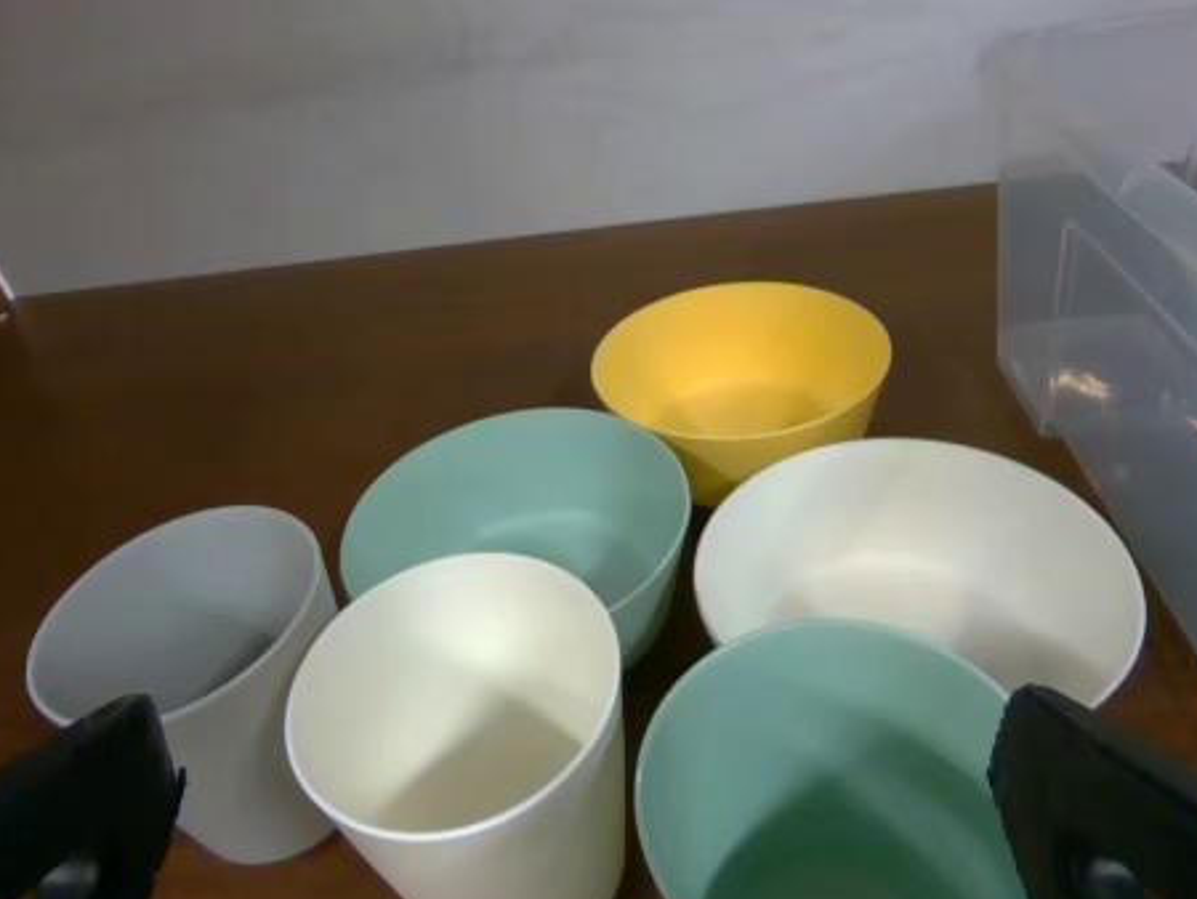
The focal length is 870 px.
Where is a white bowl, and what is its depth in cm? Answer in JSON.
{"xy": [895, 533], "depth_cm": 29.6}
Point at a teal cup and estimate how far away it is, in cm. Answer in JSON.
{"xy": [823, 727], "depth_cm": 20.2}
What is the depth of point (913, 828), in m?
0.206
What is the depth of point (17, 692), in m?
0.328
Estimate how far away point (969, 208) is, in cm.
53.6
